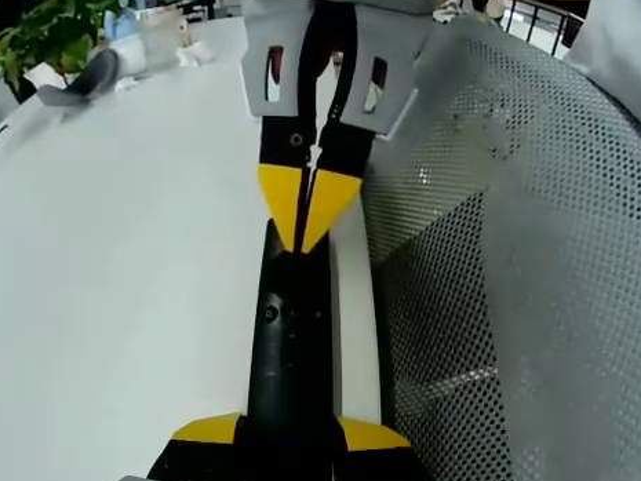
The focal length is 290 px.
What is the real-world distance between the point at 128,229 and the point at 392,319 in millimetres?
202

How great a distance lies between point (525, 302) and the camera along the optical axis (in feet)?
0.430

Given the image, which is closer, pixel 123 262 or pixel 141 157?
pixel 123 262

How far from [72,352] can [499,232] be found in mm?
274

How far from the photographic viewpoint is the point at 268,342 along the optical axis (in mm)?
135

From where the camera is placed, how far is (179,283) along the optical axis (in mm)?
162

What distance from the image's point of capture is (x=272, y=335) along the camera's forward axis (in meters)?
0.137

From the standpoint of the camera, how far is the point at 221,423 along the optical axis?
0.083m

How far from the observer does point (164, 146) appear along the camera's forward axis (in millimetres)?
259

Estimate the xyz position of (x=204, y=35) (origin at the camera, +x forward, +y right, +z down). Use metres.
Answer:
(0.603, -0.292, -0.571)

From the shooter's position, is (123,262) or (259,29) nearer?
(259,29)

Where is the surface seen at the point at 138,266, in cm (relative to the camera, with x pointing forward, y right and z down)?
(16.7, -12.1, 1.5)

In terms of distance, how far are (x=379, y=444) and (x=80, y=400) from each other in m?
0.161

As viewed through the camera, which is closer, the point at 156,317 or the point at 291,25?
the point at 291,25

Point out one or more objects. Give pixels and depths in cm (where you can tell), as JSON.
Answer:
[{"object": "white table", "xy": [70, 317], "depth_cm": 13.6}, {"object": "small round button", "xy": [272, 313], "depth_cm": 14.4}, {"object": "remote", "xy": [288, 372], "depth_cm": 12.6}, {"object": "white mesh basket", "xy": [527, 303]}]

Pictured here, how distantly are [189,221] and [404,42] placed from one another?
0.578 ft

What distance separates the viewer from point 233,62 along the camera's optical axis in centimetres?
45.3

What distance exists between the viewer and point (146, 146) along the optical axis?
26.1 centimetres
